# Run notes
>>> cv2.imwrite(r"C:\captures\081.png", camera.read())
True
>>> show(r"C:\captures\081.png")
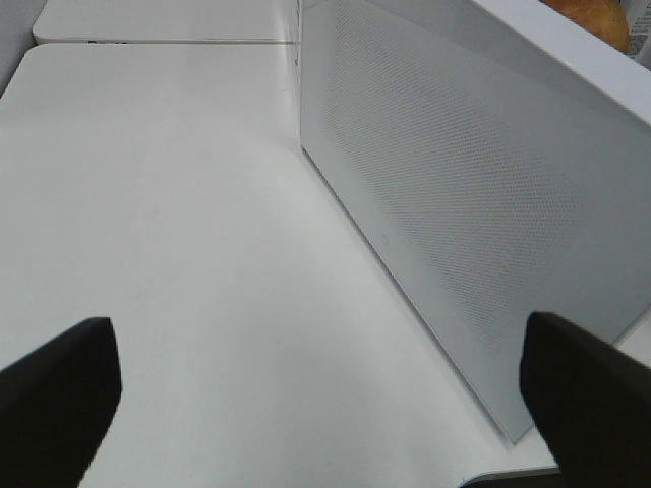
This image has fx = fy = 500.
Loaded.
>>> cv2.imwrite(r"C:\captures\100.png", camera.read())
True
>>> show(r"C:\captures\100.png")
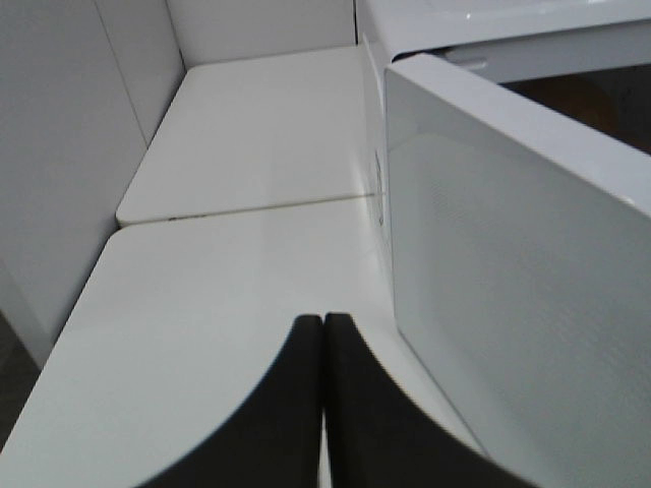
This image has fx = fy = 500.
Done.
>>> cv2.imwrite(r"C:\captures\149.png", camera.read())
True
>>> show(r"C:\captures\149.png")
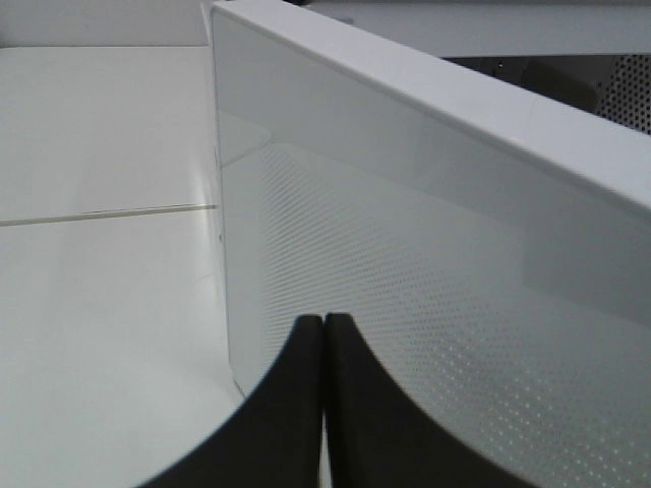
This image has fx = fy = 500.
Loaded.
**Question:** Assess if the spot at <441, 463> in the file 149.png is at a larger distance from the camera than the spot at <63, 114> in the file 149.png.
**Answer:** no

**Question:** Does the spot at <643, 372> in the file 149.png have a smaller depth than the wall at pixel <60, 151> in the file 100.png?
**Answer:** yes

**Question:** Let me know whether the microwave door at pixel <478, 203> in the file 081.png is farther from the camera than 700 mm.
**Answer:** no

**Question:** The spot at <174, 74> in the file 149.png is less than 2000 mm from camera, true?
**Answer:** yes

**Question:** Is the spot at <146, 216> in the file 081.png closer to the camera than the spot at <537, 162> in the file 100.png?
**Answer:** no

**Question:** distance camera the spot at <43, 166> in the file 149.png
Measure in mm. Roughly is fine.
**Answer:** ~617 mm

